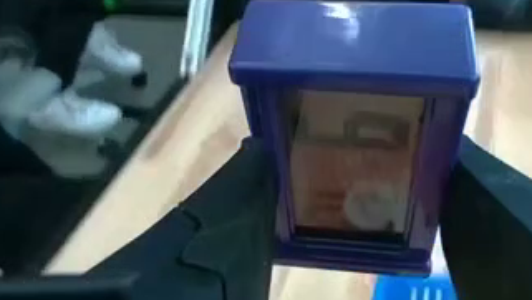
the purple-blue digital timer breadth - 1.3 inches
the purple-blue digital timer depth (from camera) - 3.0 inches
